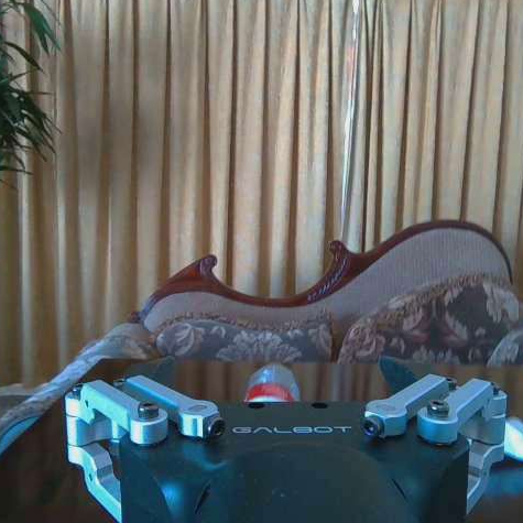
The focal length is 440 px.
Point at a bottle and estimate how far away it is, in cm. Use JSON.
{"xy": [272, 384], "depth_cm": 46.7}
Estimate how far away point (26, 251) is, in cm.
234.5
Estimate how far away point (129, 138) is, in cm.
234.4
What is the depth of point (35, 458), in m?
0.42
